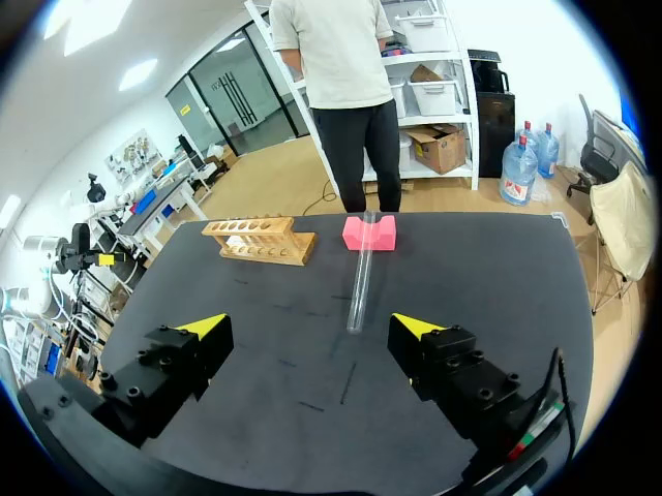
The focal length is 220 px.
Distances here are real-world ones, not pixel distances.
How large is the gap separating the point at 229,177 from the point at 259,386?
141.79 inches

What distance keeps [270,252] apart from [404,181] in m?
1.44

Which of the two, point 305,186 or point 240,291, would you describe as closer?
point 240,291

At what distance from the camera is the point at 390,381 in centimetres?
20.6

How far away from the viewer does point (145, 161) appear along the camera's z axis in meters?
3.33

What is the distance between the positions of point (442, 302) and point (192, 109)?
505.8 centimetres

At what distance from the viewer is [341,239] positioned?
39.7 cm

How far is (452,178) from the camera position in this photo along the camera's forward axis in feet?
4.64

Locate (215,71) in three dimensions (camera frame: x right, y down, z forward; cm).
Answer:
(-179.2, -299.1, 266.9)

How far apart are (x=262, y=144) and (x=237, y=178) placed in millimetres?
1046

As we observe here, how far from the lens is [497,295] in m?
0.21

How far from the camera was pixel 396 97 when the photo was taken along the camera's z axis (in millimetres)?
1027

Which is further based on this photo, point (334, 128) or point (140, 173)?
point (140, 173)

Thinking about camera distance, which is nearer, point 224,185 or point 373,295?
point 373,295

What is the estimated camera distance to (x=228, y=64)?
2537 mm

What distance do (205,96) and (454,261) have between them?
15.180ft

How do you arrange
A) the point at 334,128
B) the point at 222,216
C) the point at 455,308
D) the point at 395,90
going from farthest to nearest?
the point at 222,216
the point at 395,90
the point at 334,128
the point at 455,308

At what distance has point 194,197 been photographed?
3.34 metres

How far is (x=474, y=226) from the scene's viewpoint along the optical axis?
300 millimetres

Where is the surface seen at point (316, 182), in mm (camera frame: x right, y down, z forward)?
(-14, -581, 2110)

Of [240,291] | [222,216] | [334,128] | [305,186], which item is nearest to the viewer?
[240,291]

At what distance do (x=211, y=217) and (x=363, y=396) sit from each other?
8.998 ft

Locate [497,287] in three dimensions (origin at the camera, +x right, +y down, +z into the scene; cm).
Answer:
(24.6, 6.4, 21.9)
